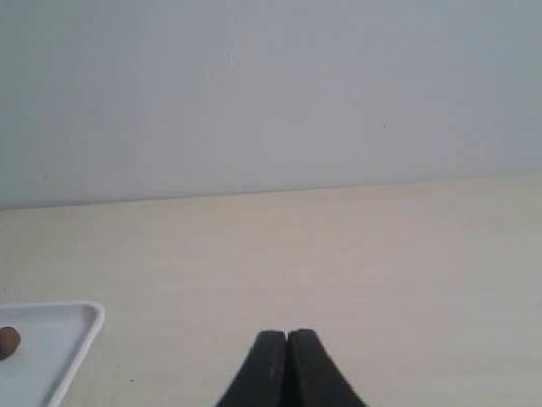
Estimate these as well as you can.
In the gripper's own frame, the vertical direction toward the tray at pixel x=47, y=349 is down.
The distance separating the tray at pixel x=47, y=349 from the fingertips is 386 mm.
